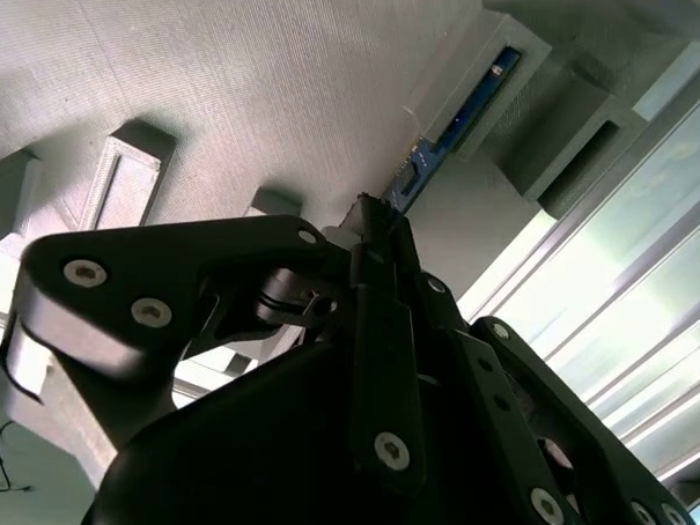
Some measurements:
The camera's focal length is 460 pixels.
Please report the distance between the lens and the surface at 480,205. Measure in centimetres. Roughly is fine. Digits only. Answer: 16
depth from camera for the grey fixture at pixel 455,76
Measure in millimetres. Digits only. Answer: 121
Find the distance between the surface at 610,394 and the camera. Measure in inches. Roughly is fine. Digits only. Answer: 9
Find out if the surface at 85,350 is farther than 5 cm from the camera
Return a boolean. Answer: true
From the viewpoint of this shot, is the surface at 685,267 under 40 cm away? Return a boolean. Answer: true
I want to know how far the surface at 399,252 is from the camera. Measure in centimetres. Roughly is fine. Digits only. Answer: 14
